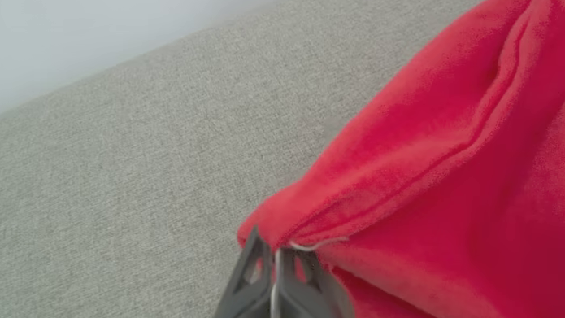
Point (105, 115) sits 24.5 centimeters from the camera.
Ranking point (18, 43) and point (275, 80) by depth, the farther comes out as point (18, 43).
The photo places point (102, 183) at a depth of 20.2 centimeters.
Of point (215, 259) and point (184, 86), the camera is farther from point (184, 86).
